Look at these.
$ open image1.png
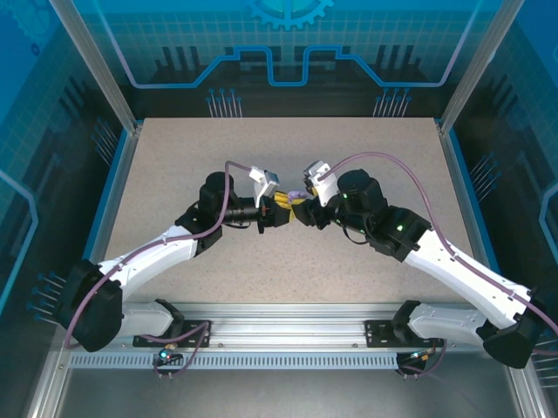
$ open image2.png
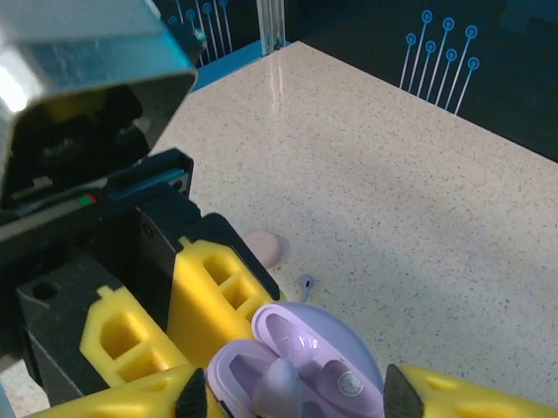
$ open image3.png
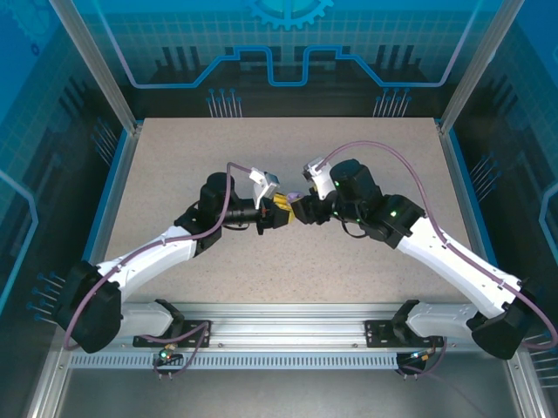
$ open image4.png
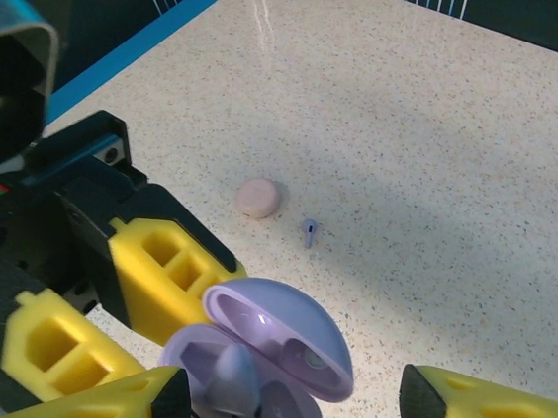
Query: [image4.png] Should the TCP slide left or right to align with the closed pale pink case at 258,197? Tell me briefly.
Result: My answer: left.
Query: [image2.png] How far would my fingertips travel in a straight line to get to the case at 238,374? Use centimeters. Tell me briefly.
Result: 2.5 cm in a straight line.
